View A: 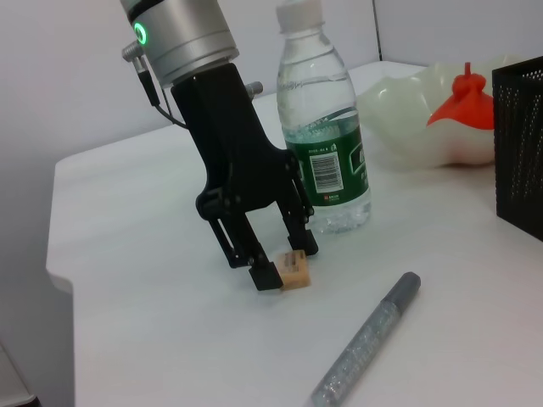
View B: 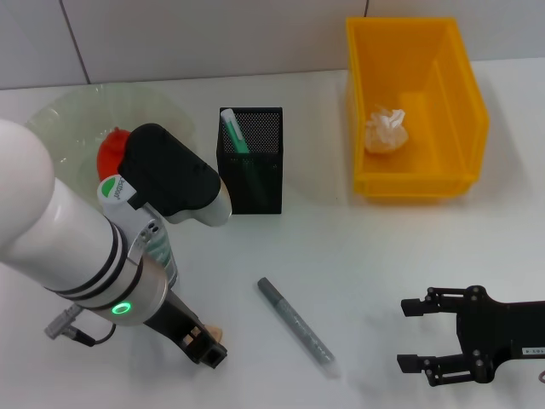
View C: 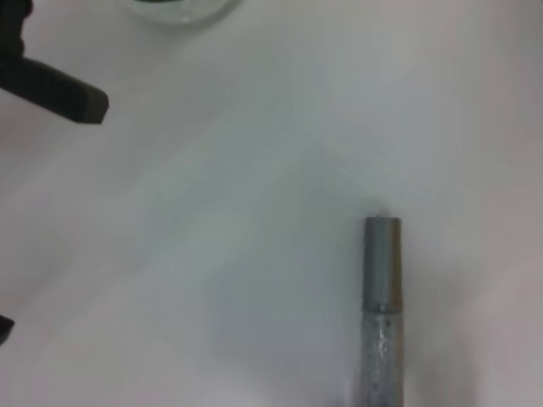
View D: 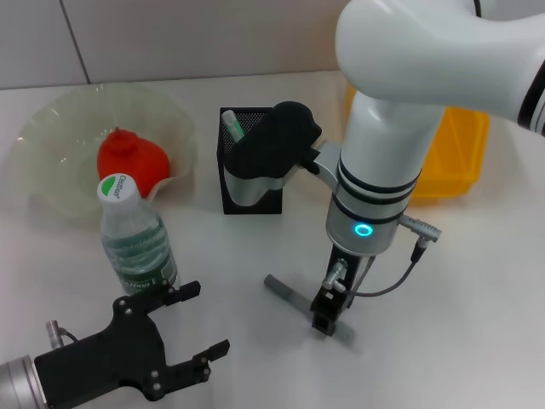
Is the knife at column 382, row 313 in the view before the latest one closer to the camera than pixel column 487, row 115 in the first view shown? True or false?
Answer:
True
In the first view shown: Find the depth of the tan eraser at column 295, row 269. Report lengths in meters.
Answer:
0.359 m
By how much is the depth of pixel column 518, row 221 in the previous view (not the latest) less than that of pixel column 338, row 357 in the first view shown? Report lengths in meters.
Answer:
0.104 m
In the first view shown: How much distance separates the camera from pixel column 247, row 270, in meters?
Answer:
0.394 m
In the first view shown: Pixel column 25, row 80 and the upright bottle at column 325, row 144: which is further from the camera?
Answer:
Pixel column 25, row 80
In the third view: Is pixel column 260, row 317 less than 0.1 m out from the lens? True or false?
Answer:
False
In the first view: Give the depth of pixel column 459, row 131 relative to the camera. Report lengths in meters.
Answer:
0.420 m
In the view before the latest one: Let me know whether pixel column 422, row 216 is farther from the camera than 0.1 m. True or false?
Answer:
True
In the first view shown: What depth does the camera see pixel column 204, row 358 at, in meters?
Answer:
0.312 m
